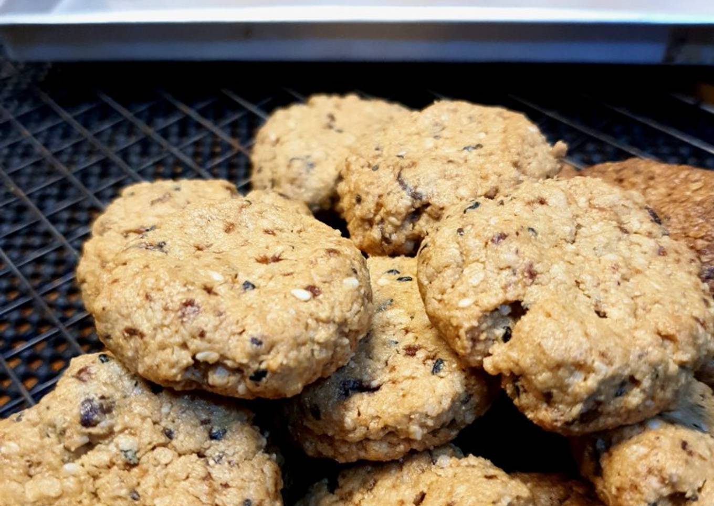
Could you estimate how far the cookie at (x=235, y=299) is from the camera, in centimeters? 21.4
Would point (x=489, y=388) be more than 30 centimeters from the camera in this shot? no
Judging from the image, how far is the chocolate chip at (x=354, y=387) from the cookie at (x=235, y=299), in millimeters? 32
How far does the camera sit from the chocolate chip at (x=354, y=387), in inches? 8.9
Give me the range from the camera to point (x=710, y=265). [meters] 0.246
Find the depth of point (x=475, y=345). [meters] 0.217
